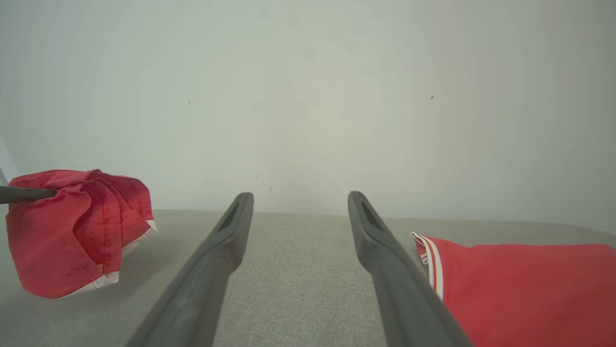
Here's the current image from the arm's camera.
1. Find the depth of the point at (110, 33). In mm, please.
578
2. Distance from the point at (110, 33) to the point at (299, 35), in mm?
461
3. Which is closer to the camera if you compare the point at (135, 112) and the point at (299, 35)?
point at (299, 35)
4. closest to cam between the point at (208, 107) and the point at (429, 165)?
point at (429, 165)
5. Find the depth of the point at (386, 17). In mm, please.
461
